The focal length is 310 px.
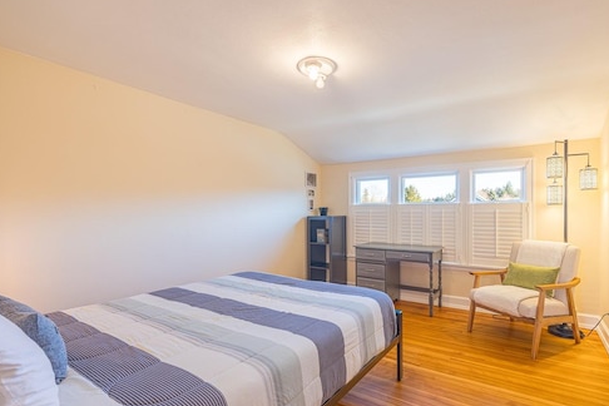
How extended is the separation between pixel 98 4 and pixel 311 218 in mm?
3569

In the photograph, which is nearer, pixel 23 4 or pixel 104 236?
pixel 23 4

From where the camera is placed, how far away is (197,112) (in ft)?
11.8

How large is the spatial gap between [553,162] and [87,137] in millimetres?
4542

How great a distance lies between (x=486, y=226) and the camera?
3.75 metres

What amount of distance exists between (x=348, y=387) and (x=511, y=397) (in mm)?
1239

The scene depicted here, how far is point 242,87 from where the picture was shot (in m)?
2.98

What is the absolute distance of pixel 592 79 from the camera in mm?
2355

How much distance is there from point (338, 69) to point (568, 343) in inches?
130

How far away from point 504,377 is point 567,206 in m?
2.20

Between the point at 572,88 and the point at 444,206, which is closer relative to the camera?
the point at 572,88

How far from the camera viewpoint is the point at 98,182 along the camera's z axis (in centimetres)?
286

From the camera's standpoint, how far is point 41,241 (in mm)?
2550

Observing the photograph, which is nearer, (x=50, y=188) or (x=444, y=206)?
(x=50, y=188)

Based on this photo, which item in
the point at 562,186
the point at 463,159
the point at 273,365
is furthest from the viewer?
the point at 463,159

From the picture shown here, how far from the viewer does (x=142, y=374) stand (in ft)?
4.10

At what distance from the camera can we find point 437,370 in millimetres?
2406

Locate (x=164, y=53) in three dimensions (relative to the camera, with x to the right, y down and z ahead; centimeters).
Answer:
(-99, -108, 241)

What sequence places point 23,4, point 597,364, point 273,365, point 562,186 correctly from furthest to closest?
point 562,186 > point 597,364 > point 23,4 > point 273,365

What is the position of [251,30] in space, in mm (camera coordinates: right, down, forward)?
(-316, -1076, 2031)

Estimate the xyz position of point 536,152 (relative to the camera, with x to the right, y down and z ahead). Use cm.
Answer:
(280, -61, 350)

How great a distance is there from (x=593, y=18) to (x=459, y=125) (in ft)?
5.97

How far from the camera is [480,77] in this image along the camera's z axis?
247cm
